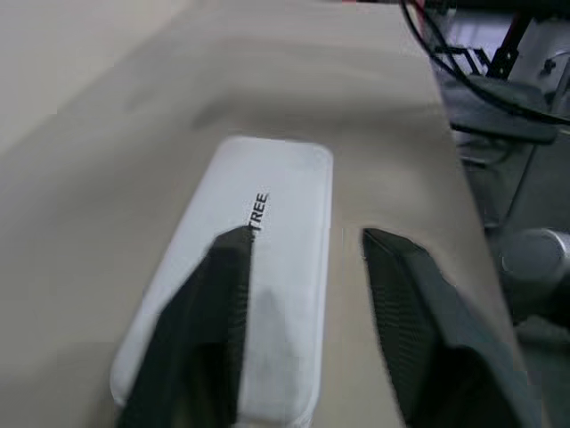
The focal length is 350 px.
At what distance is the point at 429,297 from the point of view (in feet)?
0.215

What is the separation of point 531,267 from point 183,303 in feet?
1.124

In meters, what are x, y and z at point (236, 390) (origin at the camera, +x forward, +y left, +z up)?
(0.071, 0.010, -0.036)

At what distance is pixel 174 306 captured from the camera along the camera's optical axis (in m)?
0.068

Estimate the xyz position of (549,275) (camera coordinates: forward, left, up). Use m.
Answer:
(0.310, -0.236, -0.054)

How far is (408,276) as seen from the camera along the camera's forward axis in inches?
2.76

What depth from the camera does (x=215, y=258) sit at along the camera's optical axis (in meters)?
0.077

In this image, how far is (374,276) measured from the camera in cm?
9.3

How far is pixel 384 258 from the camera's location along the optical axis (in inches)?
3.25

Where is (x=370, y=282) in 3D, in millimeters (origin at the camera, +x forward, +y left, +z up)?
(96, -23, -18)

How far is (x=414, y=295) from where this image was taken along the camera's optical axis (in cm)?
6.7

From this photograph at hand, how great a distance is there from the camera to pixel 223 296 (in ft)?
0.220

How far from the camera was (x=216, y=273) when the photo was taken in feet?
0.235
